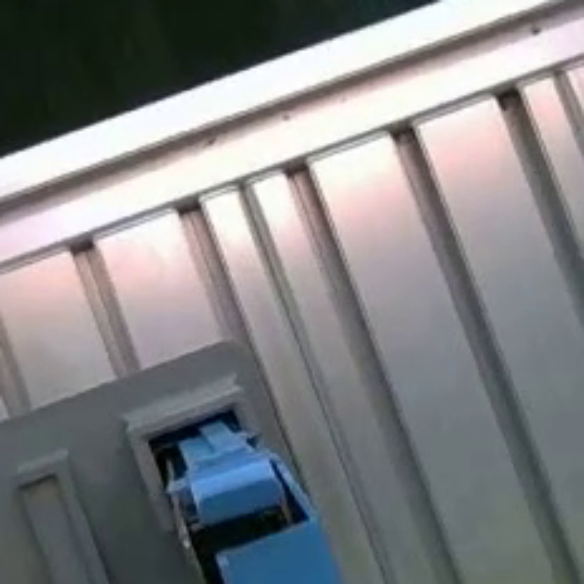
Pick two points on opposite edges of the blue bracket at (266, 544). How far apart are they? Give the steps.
Actual size ≈ 2.1 cm
Opposite edges: (217, 567), (317, 521)
Size in pixels = √((317 − 217)² + (567 − 521)²) = 110 px
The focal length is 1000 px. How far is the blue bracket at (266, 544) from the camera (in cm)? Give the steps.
Distance = focal length × actual size / size in pixels = 1000 × 2.1 / 110 = 19.1 cm
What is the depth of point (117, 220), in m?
0.348
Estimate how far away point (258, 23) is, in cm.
116.9
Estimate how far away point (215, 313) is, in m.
0.347
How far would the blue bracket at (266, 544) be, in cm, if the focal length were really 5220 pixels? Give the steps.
Distance = focal length × actual size / size in pixels = 5220 × 2.1 / 110 = 99.7 cm
